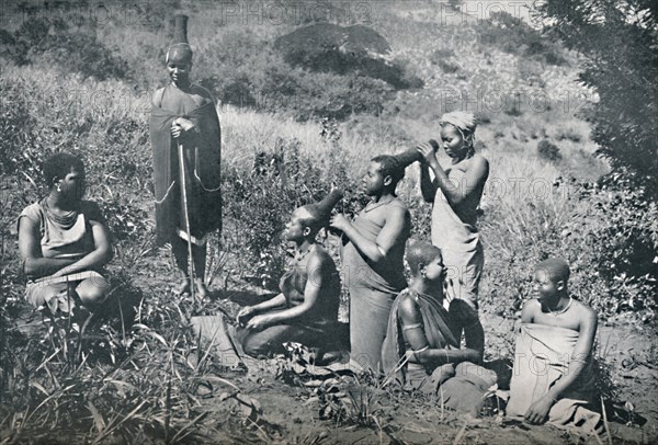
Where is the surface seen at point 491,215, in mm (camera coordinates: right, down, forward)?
(1599, -70, 6945)

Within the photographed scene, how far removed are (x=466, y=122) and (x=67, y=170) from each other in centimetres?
256

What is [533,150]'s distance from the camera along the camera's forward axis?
7.82 metres

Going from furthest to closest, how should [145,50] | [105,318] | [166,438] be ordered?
[145,50], [105,318], [166,438]

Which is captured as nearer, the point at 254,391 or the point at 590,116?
the point at 254,391

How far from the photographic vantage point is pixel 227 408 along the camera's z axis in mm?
4125

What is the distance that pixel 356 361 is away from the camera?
15.0ft

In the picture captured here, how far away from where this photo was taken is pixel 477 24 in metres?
6.01

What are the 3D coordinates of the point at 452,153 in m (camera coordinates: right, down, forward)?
(0.81, -0.45, 4.67)

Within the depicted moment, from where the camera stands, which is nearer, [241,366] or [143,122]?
[241,366]

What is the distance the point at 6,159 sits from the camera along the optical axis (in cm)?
571

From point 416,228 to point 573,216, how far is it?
152 centimetres

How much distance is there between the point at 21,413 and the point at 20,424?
70 mm

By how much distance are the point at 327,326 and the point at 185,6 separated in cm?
273

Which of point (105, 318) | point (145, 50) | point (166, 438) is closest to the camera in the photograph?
point (166, 438)

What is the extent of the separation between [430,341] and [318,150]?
2.36 metres

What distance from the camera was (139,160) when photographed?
6.07 meters

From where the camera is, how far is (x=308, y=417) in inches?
165

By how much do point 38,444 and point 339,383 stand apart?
5.70ft

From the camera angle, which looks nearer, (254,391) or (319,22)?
(254,391)

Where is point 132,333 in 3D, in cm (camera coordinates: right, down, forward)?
(-127, 72, 456)

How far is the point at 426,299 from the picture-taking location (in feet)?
14.5

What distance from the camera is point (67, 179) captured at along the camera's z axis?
4480 millimetres
